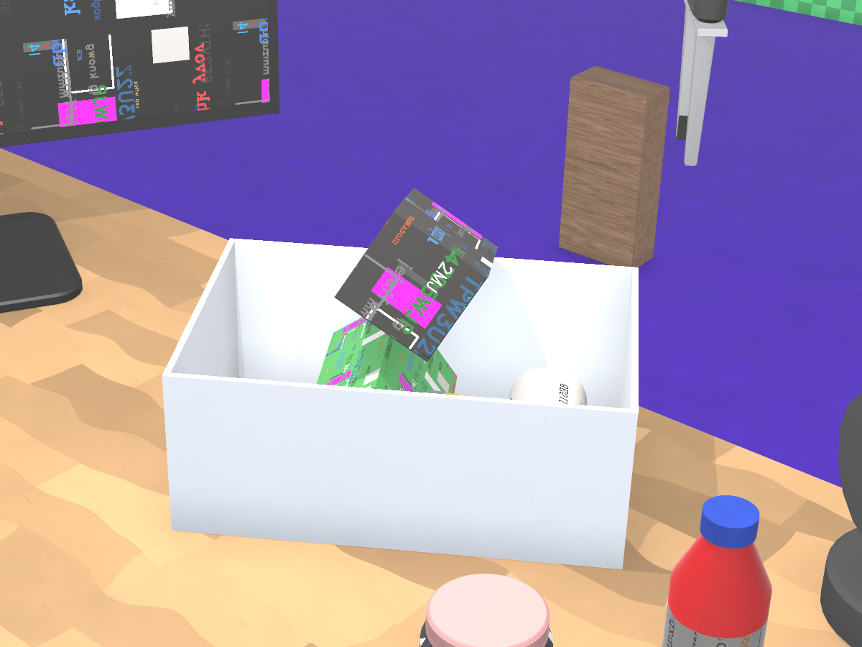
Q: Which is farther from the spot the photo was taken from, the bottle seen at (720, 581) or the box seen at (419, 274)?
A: the box
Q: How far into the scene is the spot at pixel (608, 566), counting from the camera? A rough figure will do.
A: 1083mm
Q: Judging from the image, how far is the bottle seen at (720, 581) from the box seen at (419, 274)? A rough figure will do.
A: 302mm
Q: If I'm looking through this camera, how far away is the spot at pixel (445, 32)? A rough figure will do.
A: 4312mm
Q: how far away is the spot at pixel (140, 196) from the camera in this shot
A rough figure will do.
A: 3383mm
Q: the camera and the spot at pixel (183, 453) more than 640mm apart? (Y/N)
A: Y
